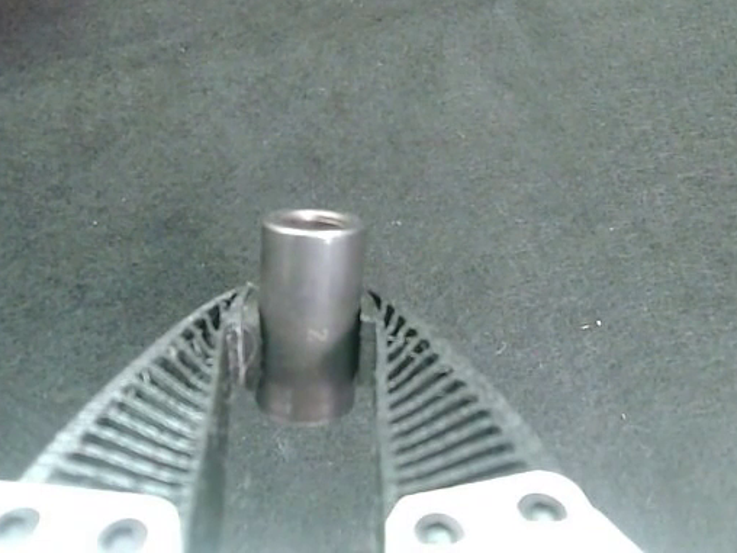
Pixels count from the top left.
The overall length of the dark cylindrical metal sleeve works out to 4 cm.
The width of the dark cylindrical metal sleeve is 2 cm.
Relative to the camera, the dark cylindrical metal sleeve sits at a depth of 12 cm.
